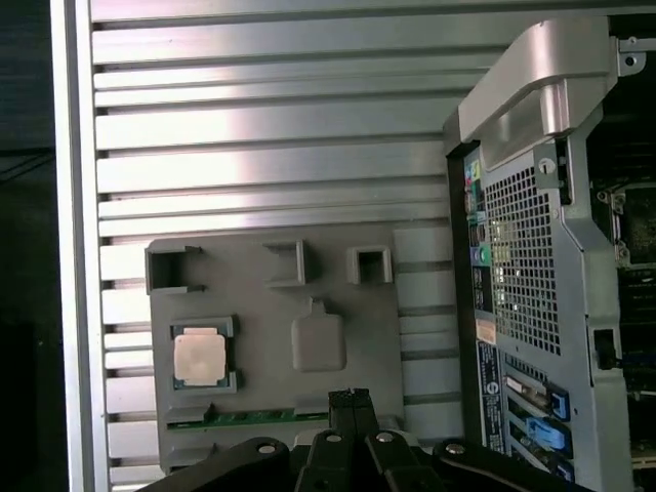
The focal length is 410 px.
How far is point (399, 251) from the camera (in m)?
0.370
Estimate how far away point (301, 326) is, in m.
0.222
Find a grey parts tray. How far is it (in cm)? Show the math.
Position in the image: (270, 322)
Endpoints: (154, 355), (399, 336)
Size in pixels = √((399 − 154)² + (355 − 336)²) = 246 px
Actual size ≈ 21.8 cm
Depth = focal length × actual size ÷ size in pixels = 410 × 21.8 ÷ 246 = 36.3 cm
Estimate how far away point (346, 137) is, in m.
0.373
